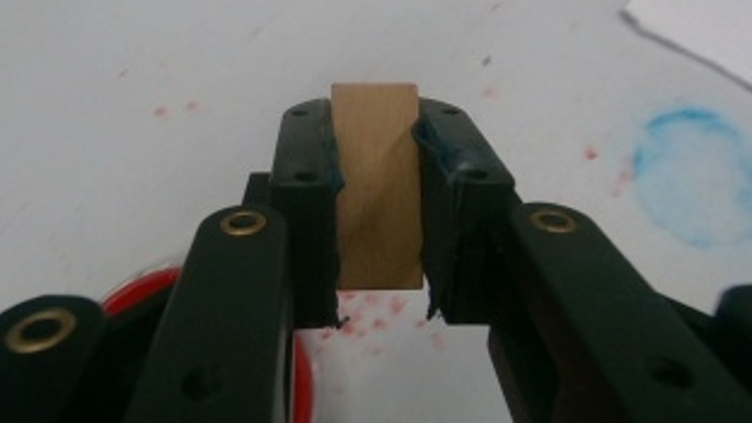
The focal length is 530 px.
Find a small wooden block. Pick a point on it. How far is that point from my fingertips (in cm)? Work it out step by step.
Where the fingertips would meet: pixel (366, 156), depth ≈ 10.8 cm
Small wooden block: pixel (378, 189), depth ≈ 10.0 cm
Ahead = object depth − fingertip depth = 10.0 − 10.8 = -0.8 cm
Right of the fingertips ≈ 0.2 cm
Down from the fingertips ≈ 0.7 cm
Distance = √(ahead² + right² + down²) = √((-0.8)² + 0.2² + 0.7²) = 1.1 cm
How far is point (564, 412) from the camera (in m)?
0.061
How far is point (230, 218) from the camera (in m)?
0.078
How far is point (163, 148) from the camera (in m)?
0.191
